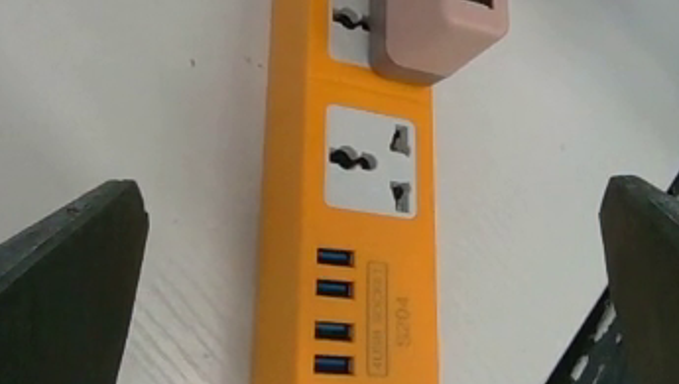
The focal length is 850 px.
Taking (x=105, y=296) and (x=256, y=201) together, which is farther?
(x=256, y=201)

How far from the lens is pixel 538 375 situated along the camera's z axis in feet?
1.059

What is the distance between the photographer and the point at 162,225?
0.882 ft

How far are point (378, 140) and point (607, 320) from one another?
13.5 cm

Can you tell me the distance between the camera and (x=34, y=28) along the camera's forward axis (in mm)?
264

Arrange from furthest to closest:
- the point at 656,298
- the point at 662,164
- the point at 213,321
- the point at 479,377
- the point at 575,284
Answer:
the point at 662,164 → the point at 575,284 → the point at 479,377 → the point at 213,321 → the point at 656,298

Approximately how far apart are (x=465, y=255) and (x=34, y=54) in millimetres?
165

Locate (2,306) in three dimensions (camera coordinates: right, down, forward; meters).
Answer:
(-0.037, 0.012, 0.097)

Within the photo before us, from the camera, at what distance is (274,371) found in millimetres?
256

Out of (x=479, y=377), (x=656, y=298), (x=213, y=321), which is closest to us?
(x=656, y=298)

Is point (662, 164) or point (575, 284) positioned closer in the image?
point (575, 284)

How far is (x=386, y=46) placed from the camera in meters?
0.271

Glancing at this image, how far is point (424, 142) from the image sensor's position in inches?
11.25

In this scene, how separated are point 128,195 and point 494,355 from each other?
204mm

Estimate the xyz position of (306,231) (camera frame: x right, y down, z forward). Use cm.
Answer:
(-1.0, 1.1, 25.7)

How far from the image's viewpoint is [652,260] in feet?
0.396

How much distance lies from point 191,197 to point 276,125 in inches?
1.44

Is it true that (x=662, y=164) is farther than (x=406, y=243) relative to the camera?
Yes

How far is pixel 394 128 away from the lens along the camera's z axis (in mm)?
281

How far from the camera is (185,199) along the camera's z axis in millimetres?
274

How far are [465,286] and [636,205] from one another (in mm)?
193

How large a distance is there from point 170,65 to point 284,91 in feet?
0.127

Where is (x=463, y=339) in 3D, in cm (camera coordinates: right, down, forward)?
(4.5, 5.2, 31.1)
